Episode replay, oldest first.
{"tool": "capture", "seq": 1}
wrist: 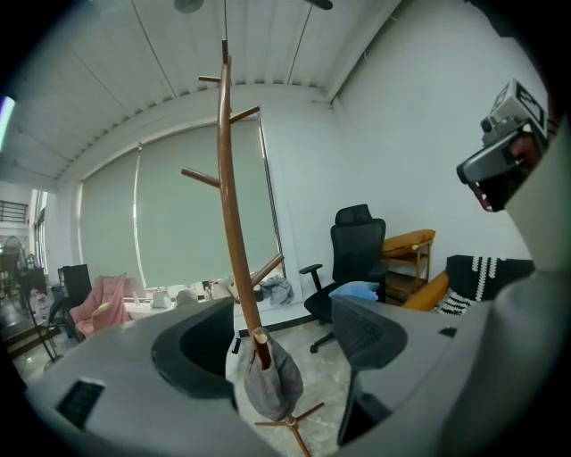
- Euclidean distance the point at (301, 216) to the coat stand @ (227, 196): 1.2 meters.
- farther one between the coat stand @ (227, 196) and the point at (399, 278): The point at (399, 278).
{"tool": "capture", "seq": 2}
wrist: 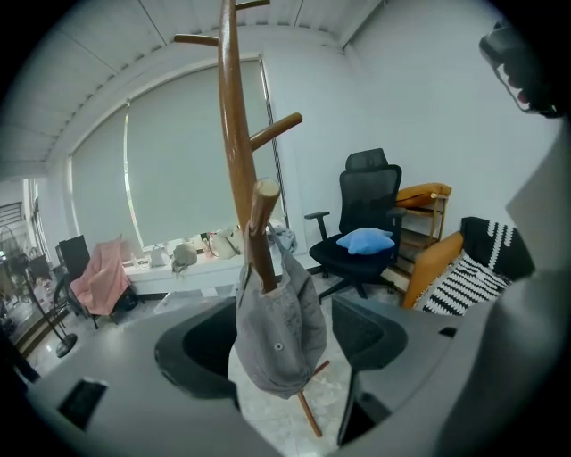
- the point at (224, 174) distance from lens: 1.3 meters.
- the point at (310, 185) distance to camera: 1.2 meters.
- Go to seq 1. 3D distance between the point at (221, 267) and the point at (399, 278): 1.9 meters.
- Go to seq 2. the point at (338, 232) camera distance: 1.4 meters.
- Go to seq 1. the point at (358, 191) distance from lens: 1.5 meters.
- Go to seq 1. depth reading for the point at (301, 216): 1.4 meters.
